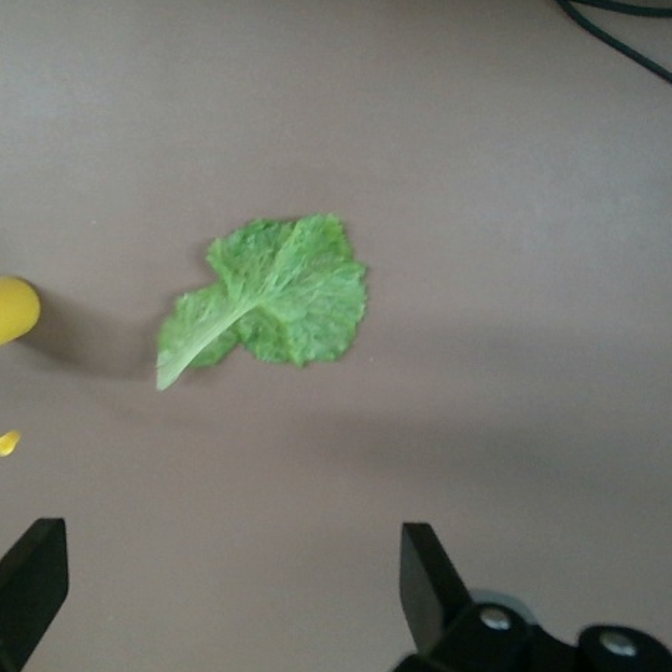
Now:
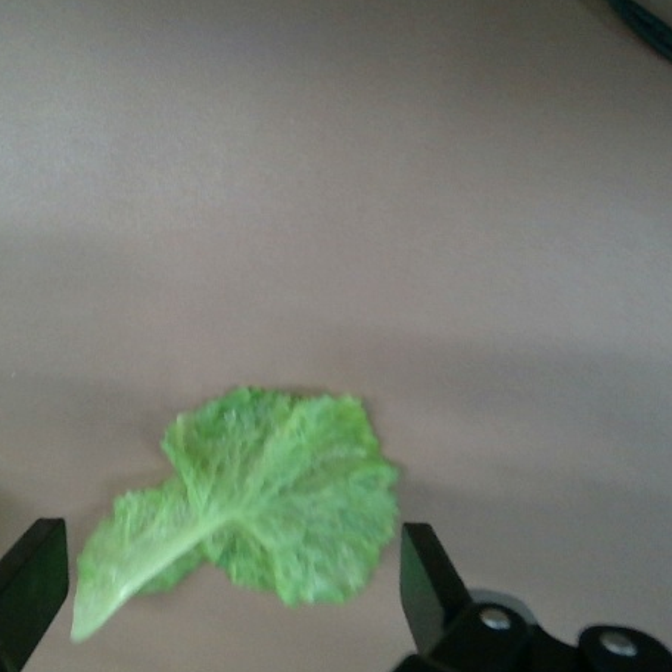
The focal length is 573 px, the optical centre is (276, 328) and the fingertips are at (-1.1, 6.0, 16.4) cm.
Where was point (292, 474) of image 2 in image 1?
[296, 271]
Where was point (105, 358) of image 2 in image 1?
[160, 206]
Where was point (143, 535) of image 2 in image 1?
[199, 320]
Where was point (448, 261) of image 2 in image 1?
[393, 124]
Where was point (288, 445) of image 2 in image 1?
[293, 249]
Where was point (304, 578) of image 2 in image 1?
[307, 343]
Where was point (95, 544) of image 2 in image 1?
[166, 327]
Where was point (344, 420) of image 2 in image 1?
[328, 234]
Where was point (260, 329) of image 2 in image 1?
[267, 178]
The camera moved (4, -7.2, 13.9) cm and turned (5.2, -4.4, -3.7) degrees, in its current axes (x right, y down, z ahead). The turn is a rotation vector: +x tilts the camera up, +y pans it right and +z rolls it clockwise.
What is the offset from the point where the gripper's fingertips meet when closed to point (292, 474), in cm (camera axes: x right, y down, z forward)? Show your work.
In image 1: (296, 271)
Lens distortion: small
Corrected for the turn = (296, 271) rotated by (-5.2, 4.4, 3.7) degrees = (342, 326)
Parallax in y = 326 - 474 = -148 px
Pixels from centre = 326 - 328 = -2 px
Depth = (focal length × move down - pixels from centre × move ahead) / parallax = (573 × (-7.2) - (-2) × 13.9) / (-148) = (-4125.6 - (-27.8)) / (-148) = -4097.8 / (-148) = 27.7 cm
Right of the camera = (x - centre x) × depth / focal length = (292 - 276) × 27.7 / 573 = 0.8 cm
Down from the camera = (y - centre y) × depth / focal length = (474 - 328) × 27.7 / 573 = 7.1 cm
From the fingertips = (right, down, depth) - fingertips = (0.8, 7.1, 27.7) - (-1.1, 6.0, 16.4) = (1.9, 1.1, 11.3) cm
Between the fingers? no
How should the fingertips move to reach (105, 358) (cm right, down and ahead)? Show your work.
In image 1: (160, 206)
Lens distortion: small
Corrected for the turn = (160, 206) rotated by (-5.2, 4.4, 3.7) degrees = (213, 255)
Parallax in x = 213 - 105 = 108 px
Pixels from centre = 213 - 276 = -63 px
Depth = (focal length × move right - pixels from centre × move ahead) / parallax = (573 × 4 - (-63) × 13.9) / 108 = (2292 - (-875.7)) / 108 = 3167.7 / 108 = 29.3 cm
Right of the camera = (x - centre x) × depth / focal length = (105 - 276) × 29.3 / 573 = -8.7 cm
Down from the camera = (y - centre y) × depth / focal length = (358 - 328) × 29.3 / 573 = 1.5 cm
From the fingertips = (right, down, depth) - fingertips = (-8.7, 1.5, 29.3) - (-1.1, 6.0, 16.4) = (-7.6, -4.5, 12.9) cm
Between the fingers? no
